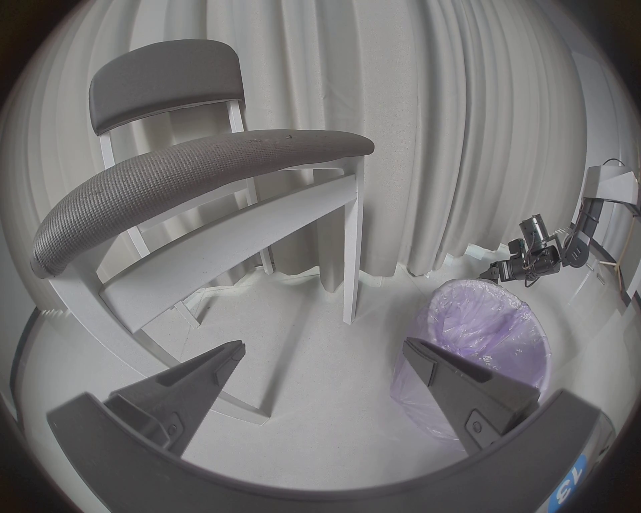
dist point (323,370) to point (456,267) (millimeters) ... 682
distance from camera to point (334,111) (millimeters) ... 291
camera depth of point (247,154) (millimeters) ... 94
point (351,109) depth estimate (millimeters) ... 322
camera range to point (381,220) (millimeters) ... 483
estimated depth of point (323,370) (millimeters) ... 367
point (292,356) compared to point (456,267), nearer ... point (292,356)
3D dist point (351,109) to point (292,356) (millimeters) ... 617
